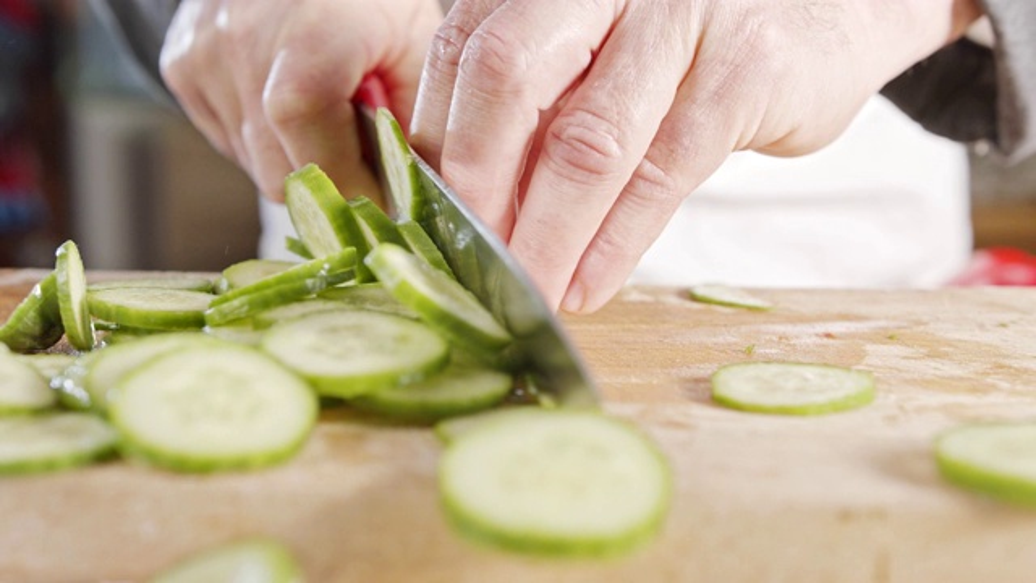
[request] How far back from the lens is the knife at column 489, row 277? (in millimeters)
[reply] Maybe 433 mm.
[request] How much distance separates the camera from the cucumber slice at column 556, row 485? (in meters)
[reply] That's 0.333 m.
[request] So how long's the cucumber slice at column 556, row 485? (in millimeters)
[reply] I'd guess 47 mm.
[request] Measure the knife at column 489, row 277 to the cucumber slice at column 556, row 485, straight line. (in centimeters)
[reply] approx 10.9 cm
